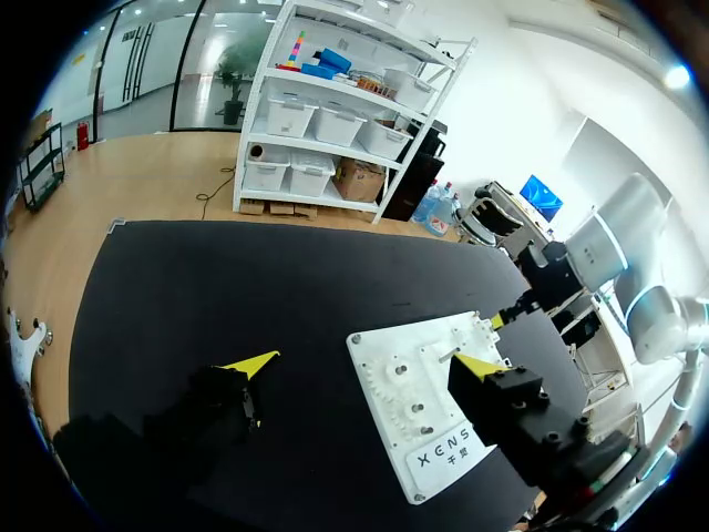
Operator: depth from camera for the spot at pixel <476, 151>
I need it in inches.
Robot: 85.3 in.
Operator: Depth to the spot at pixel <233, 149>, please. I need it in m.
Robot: I'd say 1.743 m.
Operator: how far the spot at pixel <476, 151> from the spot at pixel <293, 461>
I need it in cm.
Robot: About 285.4 cm, straight-line.
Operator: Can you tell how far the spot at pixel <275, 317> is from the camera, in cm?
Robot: It's 27.6 cm away.
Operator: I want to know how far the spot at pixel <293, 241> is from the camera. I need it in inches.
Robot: Roughly 14.9 in from the viewpoint.
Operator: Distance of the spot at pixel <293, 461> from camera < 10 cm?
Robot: nope
